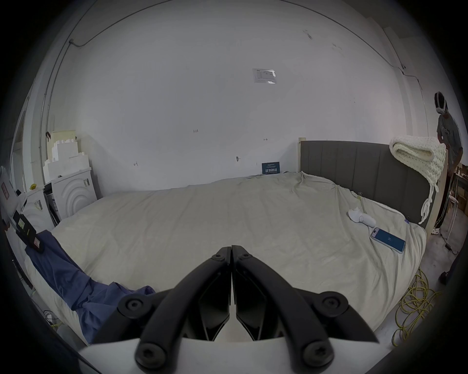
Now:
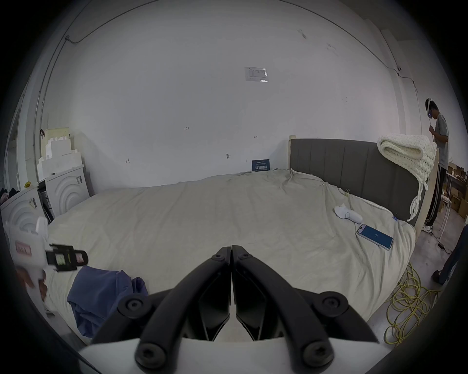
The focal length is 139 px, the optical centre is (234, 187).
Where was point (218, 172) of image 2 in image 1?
[228, 175]
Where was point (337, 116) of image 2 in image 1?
[346, 118]
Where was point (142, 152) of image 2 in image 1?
[151, 155]
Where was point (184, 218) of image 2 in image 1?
[196, 223]
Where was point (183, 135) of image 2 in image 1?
[192, 137]
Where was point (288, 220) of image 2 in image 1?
[303, 224]
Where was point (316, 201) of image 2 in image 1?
[329, 204]
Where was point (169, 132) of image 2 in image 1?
[178, 135]
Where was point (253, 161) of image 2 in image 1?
[263, 164]
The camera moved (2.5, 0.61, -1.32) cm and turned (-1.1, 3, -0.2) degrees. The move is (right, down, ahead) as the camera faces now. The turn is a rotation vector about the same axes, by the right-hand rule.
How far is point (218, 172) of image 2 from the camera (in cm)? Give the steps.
In image 1: (228, 175)
Lens distortion: small
Without the rotation = (228, 175) rotated by (1.1, -3, 0.2) degrees = (221, 172)
Shift in x = 221 - 218 = 3 px, too small to triangulate
Estimated depth: about 124.2 cm
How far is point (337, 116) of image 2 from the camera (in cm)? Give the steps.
In image 1: (346, 118)
Lens distortion: too large to triangulate
Estimated depth: about 124.4 cm
